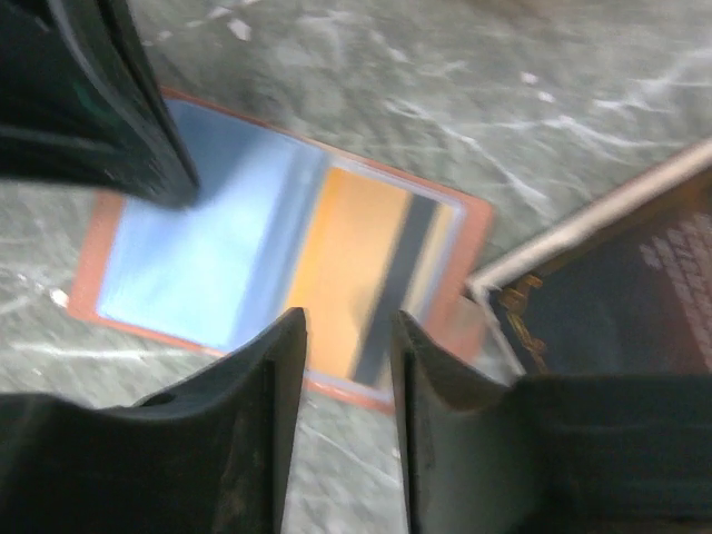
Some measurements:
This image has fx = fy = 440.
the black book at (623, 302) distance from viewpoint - 18 cm
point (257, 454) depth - 9 cm
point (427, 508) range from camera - 8 cm
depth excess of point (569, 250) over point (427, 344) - 7 cm
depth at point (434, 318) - 20 cm
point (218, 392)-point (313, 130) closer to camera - Point (218, 392)
